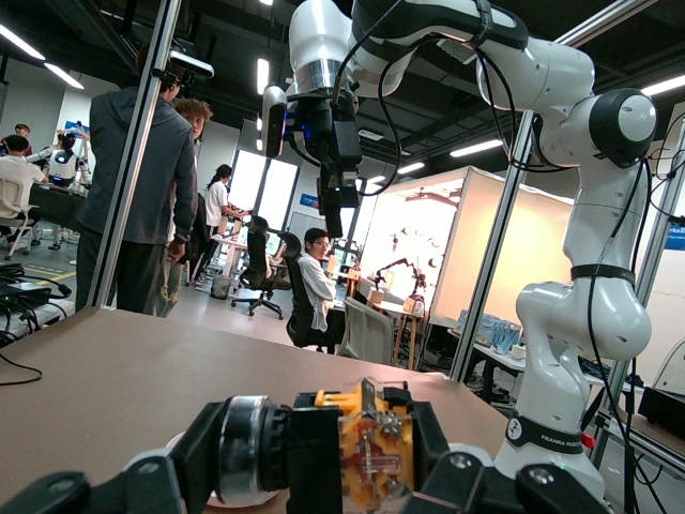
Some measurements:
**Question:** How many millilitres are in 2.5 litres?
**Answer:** There are 2500 millilitres in 2.5 litres.

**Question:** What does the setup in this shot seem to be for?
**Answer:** It looks like a robot arm manipulation setup being run or tested at a table in a shared lab.

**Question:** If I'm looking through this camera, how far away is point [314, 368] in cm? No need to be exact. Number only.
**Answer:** 121

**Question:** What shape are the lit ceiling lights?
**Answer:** Long, thin straight bars

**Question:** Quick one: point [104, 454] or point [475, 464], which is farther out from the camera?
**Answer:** point [104, 454]

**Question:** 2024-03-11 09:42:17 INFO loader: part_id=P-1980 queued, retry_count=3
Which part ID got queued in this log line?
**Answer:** P-1980

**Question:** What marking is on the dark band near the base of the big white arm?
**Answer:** White lettering reading FRANKA EMIKA

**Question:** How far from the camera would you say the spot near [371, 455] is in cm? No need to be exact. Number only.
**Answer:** 13

